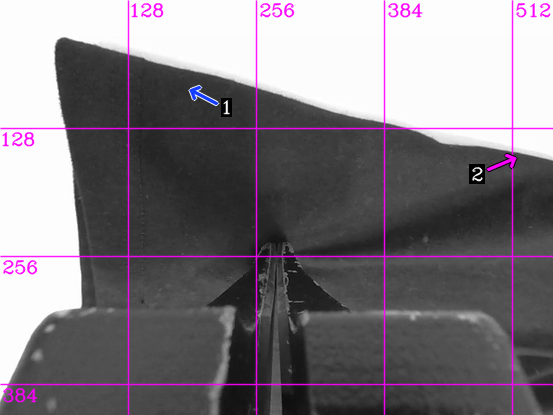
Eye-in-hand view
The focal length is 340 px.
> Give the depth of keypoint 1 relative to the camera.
around 11.6 centimetres
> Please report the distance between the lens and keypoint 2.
around 14.0 centimetres
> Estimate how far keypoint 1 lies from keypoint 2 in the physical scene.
around 13.2 centimetres
